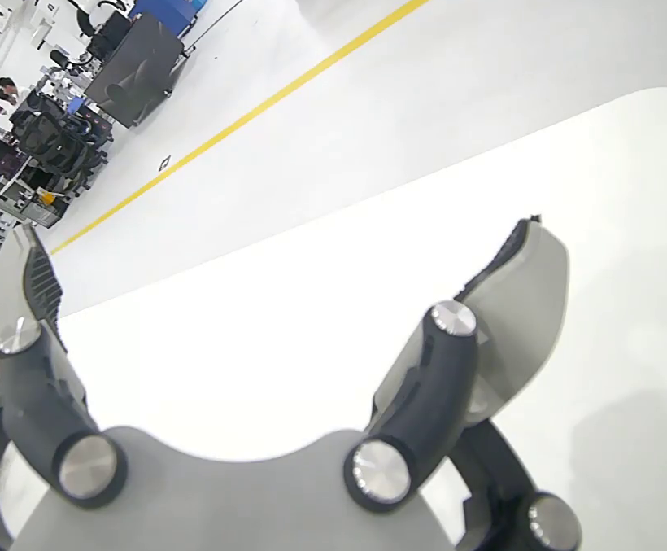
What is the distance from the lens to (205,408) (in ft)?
1.201

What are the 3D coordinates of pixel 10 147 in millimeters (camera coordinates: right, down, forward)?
(-2497, -944, 2448)

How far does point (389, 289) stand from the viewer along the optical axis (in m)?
0.299

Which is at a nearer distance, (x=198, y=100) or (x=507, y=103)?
(x=507, y=103)

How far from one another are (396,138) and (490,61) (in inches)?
14.05

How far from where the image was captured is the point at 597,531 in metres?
0.191

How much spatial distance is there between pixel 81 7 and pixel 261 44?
1242 millimetres

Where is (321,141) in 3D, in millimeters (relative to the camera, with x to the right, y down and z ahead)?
(-43, -539, 1517)

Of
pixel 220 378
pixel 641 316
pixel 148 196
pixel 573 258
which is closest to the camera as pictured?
pixel 641 316

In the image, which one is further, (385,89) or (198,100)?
(198,100)

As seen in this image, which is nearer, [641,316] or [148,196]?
[641,316]

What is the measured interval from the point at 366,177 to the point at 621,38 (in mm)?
735

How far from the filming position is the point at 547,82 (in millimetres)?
1010

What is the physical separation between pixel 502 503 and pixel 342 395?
0.209 m

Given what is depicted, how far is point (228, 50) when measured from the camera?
2492 mm

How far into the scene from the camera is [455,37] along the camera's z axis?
1.294 metres

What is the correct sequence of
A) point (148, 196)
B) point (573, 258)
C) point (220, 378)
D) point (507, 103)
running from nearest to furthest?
point (573, 258), point (220, 378), point (507, 103), point (148, 196)

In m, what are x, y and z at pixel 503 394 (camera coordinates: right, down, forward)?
(0.034, 0.023, 0.089)

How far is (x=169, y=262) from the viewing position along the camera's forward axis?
181.6 centimetres

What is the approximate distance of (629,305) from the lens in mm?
213

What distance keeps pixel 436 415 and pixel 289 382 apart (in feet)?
0.863

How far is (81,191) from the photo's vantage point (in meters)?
2.933

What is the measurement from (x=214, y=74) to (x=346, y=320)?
276.5 cm
